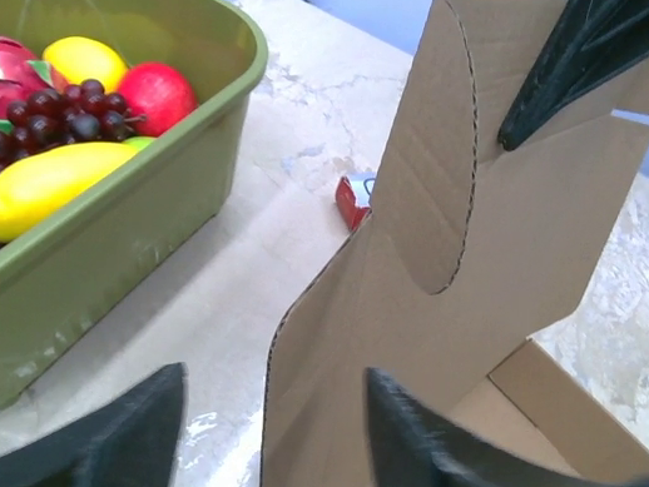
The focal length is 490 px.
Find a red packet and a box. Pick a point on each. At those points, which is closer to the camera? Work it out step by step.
Red packet: pixel (355, 190), depth ≈ 48.9 cm
Box: pixel (474, 253), depth ≈ 23.5 cm
Compare the depths: 23.5 < 48.9
Closer to the camera: box
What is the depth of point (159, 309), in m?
0.42
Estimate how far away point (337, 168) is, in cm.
56.0
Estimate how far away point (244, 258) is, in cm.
47.0
